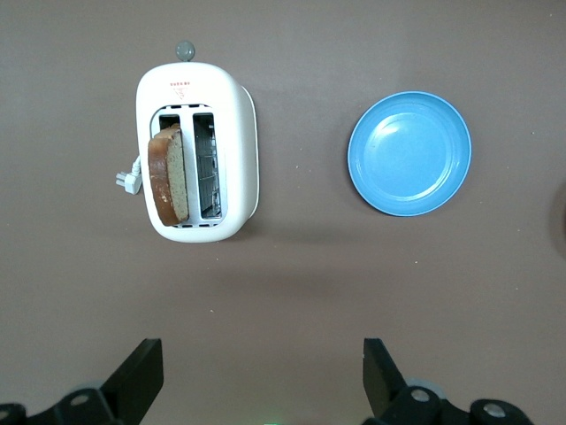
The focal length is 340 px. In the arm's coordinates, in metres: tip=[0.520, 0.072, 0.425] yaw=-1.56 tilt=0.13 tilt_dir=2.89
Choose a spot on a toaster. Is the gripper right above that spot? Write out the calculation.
Toaster: pixel (233, 132)
Going straight down, the gripper lands at: (288, 198)
Error right in the picture ≈ -0.060 m
Error up in the picture ≈ 0.108 m
Picture right, in the arm's axes = (cos(yaw), sin(yaw)) = (cos(-1.56), sin(-1.56)) = (0.011, -1.000)
Picture up, in the arm's axes = (-sin(yaw), cos(yaw)) = (1.000, 0.011)
Move = error right · picture right + error up · picture up = -0.060 · (0.011, -1.000) + 0.108 · (1.000, 0.011) = (0.107, 0.061) m
Goal = tip + move = (0.520, 0.072) + (0.107, 0.061) = (0.627, 0.133) m
Distance to move = √(0.107² + 0.061²) = 0.123 m
Lined up (within 0.02 m)? 0.123 ≥ 0.02, so no
